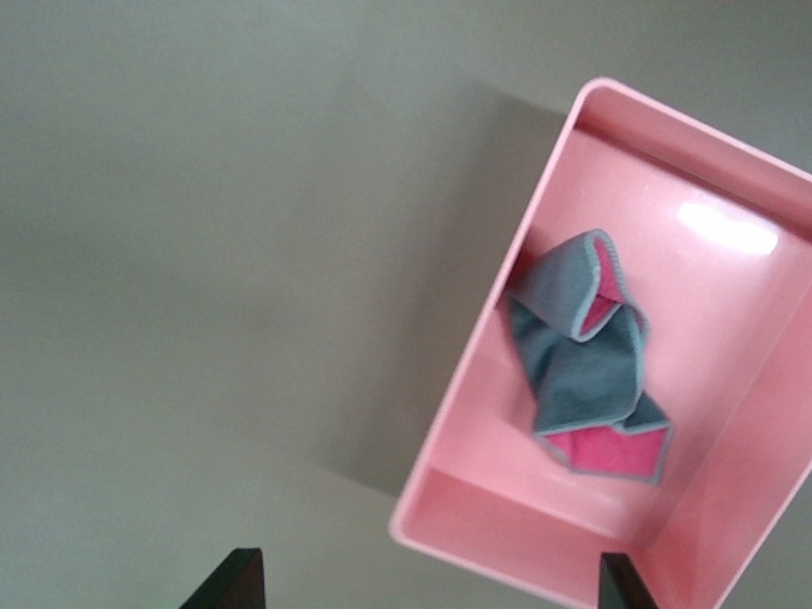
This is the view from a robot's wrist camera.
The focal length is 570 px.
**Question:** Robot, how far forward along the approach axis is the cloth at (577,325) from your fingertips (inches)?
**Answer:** 8.4 inches

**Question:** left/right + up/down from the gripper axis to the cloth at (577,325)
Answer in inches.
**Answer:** 3.1 inches to the right, 2.2 inches up

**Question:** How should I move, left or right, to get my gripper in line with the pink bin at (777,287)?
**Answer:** right

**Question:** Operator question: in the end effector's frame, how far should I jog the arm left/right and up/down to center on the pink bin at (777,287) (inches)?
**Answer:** 9.5 inches to the right, 3.2 inches up

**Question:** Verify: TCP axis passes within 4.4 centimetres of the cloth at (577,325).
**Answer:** no

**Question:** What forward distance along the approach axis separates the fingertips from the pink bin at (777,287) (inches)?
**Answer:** 10.8 inches

